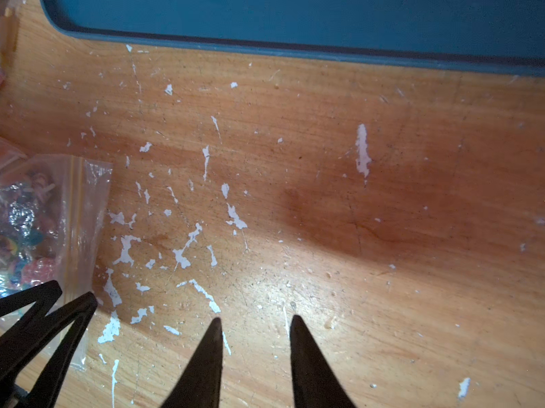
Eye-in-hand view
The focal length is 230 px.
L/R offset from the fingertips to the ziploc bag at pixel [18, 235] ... left: 21 cm
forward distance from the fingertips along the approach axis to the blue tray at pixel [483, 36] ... 8 cm
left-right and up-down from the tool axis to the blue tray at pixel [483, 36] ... right: 11 cm, then up: 10 cm
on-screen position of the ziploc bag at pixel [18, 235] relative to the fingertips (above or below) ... above
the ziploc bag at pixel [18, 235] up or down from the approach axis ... down
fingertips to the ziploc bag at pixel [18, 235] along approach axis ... 10 cm
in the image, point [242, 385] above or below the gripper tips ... below
